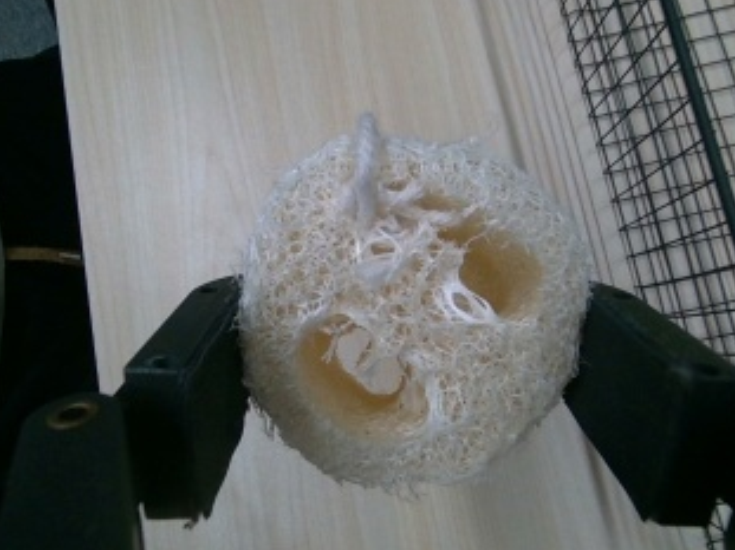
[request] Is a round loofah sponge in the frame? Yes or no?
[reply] Yes
